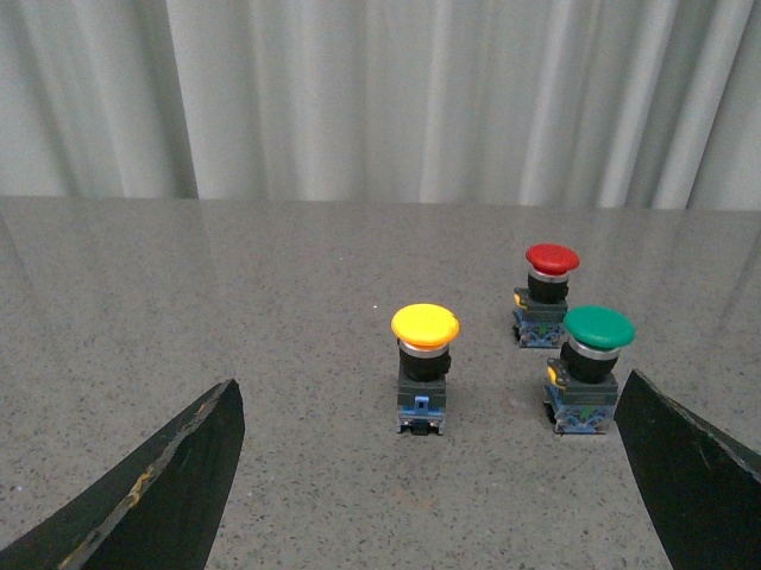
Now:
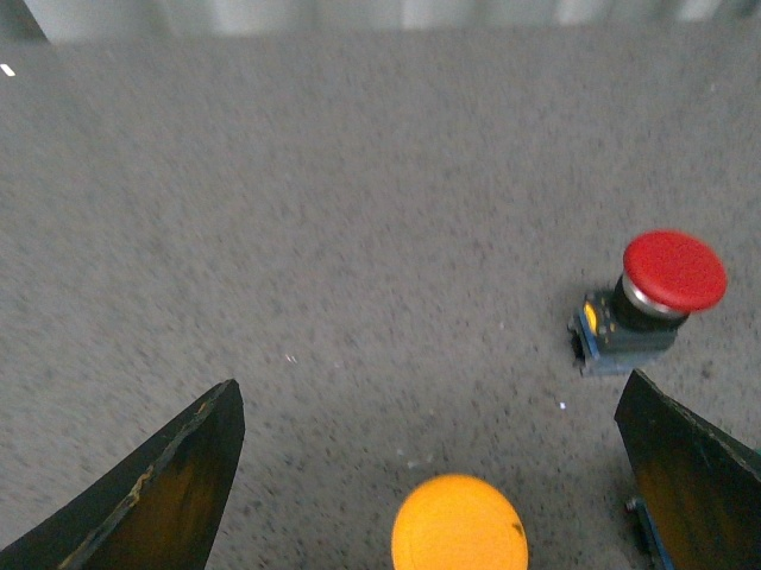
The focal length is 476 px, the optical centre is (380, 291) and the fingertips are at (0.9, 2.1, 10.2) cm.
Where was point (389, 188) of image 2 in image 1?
[404, 266]
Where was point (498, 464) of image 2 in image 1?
[462, 380]
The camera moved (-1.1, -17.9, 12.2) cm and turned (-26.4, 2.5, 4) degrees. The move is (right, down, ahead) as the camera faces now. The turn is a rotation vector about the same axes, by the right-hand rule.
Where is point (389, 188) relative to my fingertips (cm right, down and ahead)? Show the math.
In image 1: (404, 266)
Lens distortion: small
With the camera's turn undone = (404, 266) rotated by (26.4, -2.5, -4) degrees = (374, 22)
Parallax in y = 22 - 188 = -166 px
Pixels from centre = 22 - 291 = -269 px
Depth = (focal length × move down - pixels from centre × move ahead) / parallax = (476 × (-17.9) - (-269) × 12.2) / (-166) = (-8520.4 - (-3281.8)) / (-166) = -5238.6 / (-166) = 31.6 cm
Right of the camera = (x - centre x) × depth / focal length = (389 - 380) × 31.6 / 476 = 0.6 cm
Down from the camera = (y - centre y) × depth / focal length = (188 - 291) × 31.6 / 476 = -6.8 cm
Offset = (right, down, depth) - fingertips = (0.6, -6.8, 31.6) - (0.9, 2.1, 10.2) = (-0.3, -8.9, 21.4) cm
Between the fingers? no
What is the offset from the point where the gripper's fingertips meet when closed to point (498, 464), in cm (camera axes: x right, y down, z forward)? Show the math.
In image 1: (462, 380)
Lens distortion: small
With the camera's turn undone = (462, 380) rotated by (26.4, -2.5, -4) degrees = (440, 151)
Parallax in y = 151 - 464 = -313 px
Pixels from centre = 151 - 291 = -140 px
Depth = (focal length × move down - pixels from centre × move ahead) / parallax = (476 × (-17.9) - (-140) × 12.2) / (-313) = (-8520.4 - (-1708)) / (-313) = -6812.4 / (-313) = 21.8 cm
Right of the camera = (x - centre x) × depth / focal length = (498 - 380) × 21.8 / 476 = 5.4 cm
Down from the camera = (y - centre y) × depth / focal length = (464 - 291) × 21.8 / 476 = 7.9 cm
Offset = (right, down, depth) - fingertips = (5.4, 7.9, 21.8) - (0.9, 2.1, 10.2) = (4.5, 5.8, 11.6) cm
Between the fingers? no
